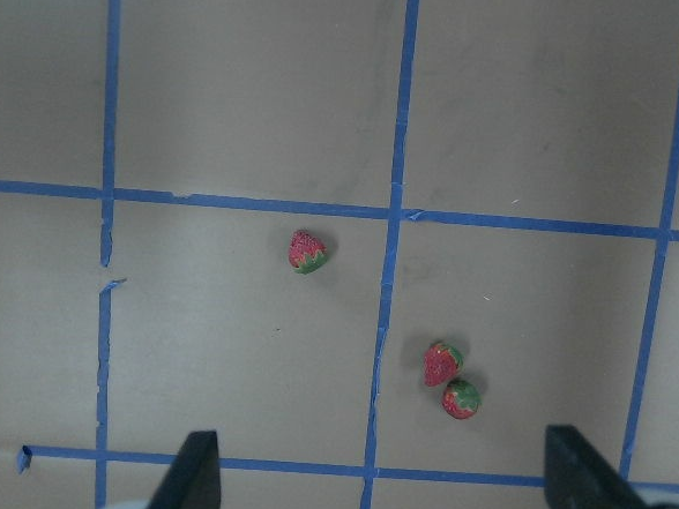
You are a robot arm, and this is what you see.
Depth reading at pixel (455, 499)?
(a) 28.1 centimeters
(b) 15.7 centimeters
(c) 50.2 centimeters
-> (c)
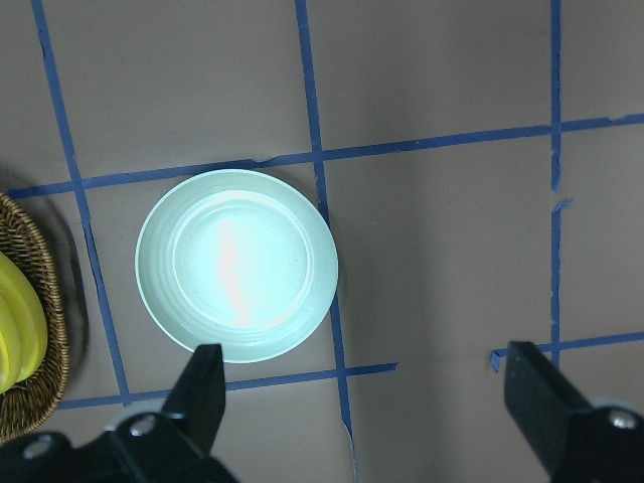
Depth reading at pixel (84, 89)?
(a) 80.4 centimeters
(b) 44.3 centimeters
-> (b)
